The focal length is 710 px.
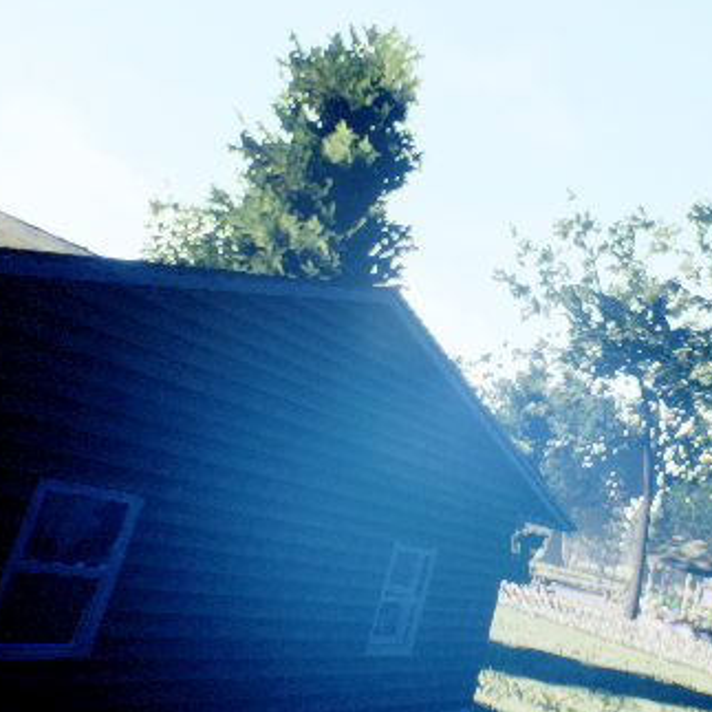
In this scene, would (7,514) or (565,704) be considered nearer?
(7,514)

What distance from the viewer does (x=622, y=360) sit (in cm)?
3580

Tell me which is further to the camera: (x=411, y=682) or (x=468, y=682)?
(x=468, y=682)

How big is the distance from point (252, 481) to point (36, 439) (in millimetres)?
2401

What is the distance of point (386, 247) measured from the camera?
24.3 m

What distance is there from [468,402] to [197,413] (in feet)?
13.6

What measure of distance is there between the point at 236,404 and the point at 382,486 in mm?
2735

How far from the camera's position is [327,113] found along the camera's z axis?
994 inches

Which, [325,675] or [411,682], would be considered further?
[411,682]

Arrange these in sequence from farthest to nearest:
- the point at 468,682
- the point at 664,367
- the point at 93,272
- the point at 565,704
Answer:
the point at 664,367
the point at 565,704
the point at 468,682
the point at 93,272

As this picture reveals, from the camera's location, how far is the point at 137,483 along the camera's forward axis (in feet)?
25.4

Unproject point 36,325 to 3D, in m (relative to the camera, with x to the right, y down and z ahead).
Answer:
(-2.76, -0.27, 7.00)

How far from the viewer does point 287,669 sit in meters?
9.21

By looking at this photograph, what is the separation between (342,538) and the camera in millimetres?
9694

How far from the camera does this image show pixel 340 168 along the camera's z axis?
25263mm

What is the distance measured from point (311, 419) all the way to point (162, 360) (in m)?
2.13

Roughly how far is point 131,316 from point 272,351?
171 centimetres

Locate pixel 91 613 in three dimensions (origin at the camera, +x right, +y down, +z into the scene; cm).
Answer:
(-250, 253, 755)

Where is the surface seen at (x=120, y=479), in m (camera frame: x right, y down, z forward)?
(-2.26, 1.23, 7.61)

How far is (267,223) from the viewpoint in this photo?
75.2ft

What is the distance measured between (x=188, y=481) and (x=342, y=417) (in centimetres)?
222

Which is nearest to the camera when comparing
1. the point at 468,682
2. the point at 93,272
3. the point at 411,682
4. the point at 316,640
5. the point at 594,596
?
the point at 93,272

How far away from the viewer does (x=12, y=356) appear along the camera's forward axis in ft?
22.6
